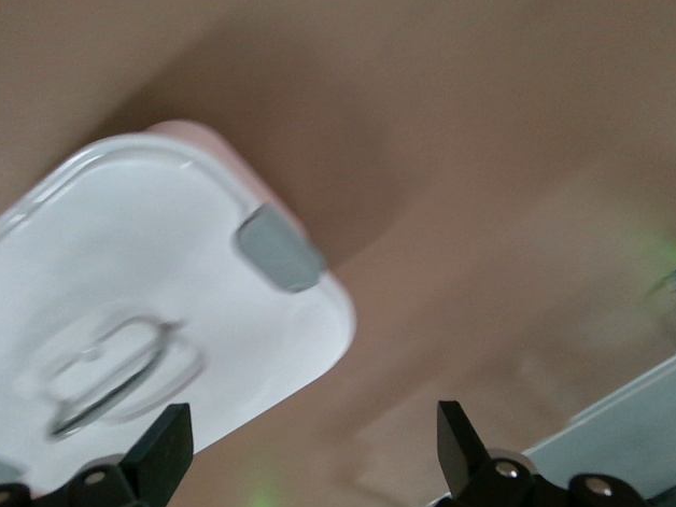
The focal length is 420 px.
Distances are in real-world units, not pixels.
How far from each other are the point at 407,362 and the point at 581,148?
1.133ft

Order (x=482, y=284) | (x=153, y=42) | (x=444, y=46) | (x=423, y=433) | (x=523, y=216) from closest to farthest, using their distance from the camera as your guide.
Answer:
(x=153, y=42) → (x=444, y=46) → (x=523, y=216) → (x=482, y=284) → (x=423, y=433)

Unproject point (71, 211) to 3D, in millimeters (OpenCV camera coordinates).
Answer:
(-152, -24, 237)

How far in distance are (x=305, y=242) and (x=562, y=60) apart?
0.31 meters

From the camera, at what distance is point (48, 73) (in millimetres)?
328

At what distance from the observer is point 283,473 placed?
0.69 metres

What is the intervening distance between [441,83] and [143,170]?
10.97 inches

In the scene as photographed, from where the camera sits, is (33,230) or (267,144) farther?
(267,144)

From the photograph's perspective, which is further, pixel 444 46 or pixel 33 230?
pixel 444 46

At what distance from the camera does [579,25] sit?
1.233 feet

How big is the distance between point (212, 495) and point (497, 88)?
72.5 centimetres

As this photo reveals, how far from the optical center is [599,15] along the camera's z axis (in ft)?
1.23

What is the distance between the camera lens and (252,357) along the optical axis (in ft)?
1.06

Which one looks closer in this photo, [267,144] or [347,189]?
[267,144]

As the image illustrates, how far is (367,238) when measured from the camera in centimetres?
46.4

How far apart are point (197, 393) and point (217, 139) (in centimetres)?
21.3

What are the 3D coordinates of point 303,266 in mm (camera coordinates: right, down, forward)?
(-23, 9, 278)

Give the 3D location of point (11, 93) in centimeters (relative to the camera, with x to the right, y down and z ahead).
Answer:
(-26.0, -12.7, 33.1)

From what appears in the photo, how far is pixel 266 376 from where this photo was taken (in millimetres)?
337

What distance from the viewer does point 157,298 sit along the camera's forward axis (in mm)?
279

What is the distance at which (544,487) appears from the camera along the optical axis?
10.3cm

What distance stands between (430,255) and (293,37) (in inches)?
10.84

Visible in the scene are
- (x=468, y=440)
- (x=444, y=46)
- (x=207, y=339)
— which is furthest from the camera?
(x=444, y=46)
